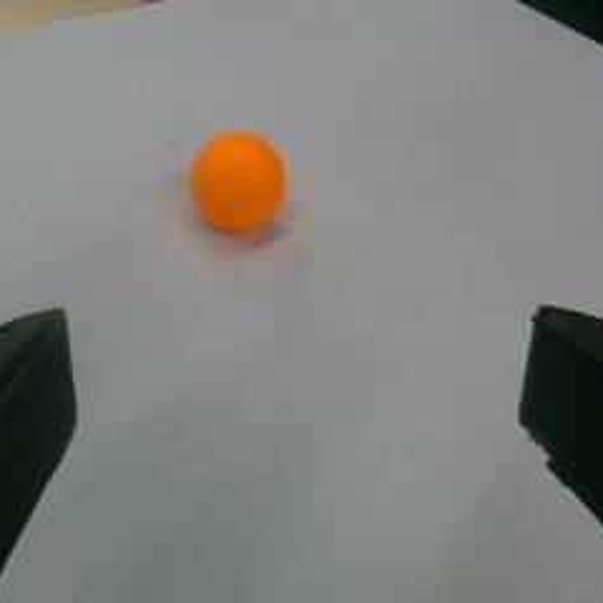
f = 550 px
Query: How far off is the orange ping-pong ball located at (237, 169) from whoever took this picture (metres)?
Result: 0.213 metres.
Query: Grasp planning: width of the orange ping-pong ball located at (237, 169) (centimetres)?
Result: Probably around 3.8 centimetres.
